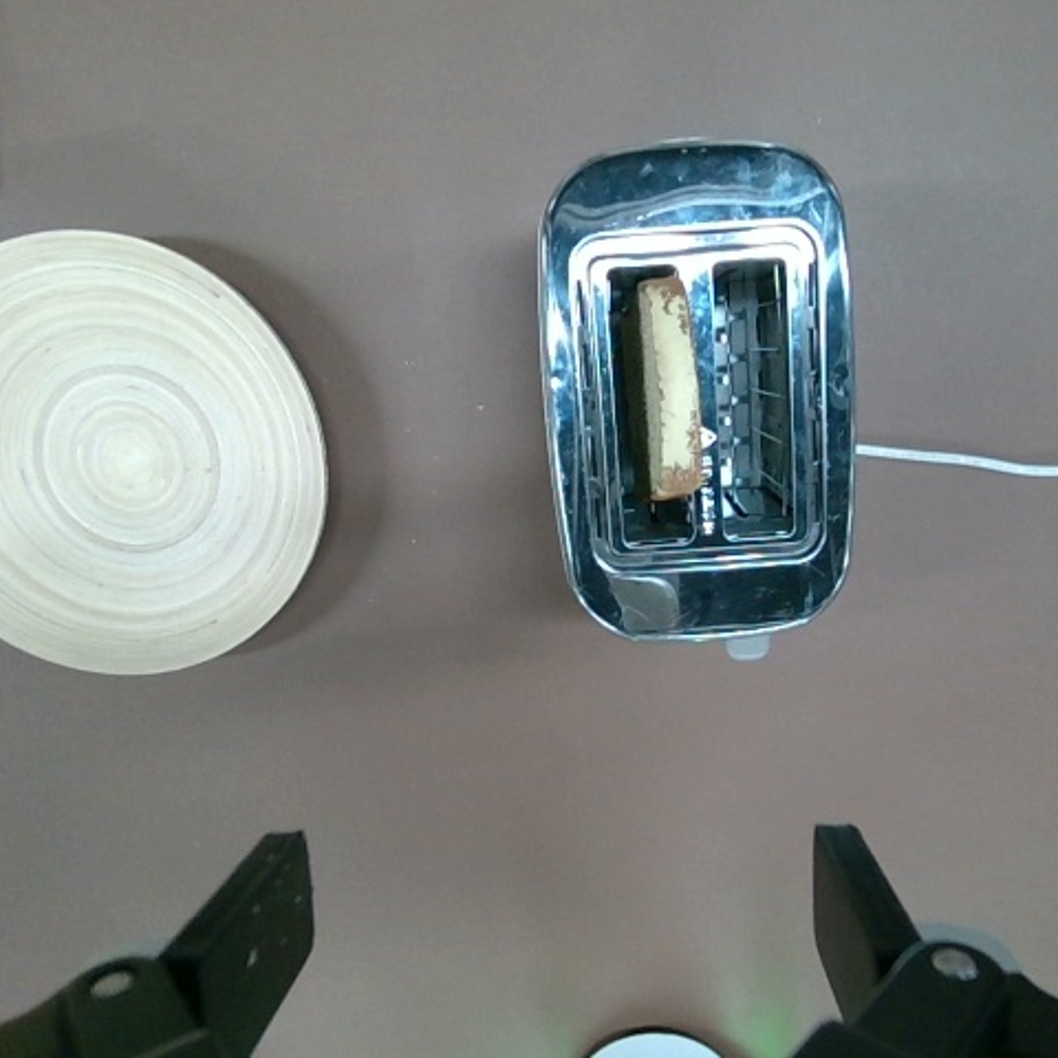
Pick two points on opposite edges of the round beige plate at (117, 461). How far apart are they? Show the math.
True span: about 30.3 cm
Edges: (117, 236), (117, 673)
Apparent span = 673 - 236 = 437 px
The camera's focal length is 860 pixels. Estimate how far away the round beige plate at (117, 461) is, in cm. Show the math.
Distance = focal length * true span / apparent span = 860 * 30.3 / 437 = 59.6 cm
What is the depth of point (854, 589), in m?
0.633
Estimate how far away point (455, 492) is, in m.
0.619
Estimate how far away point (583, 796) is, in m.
0.667
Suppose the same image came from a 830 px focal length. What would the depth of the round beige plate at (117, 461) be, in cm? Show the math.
Distance = focal length * true span / apparent span = 830 * 30.3 / 437 = 57.5 cm
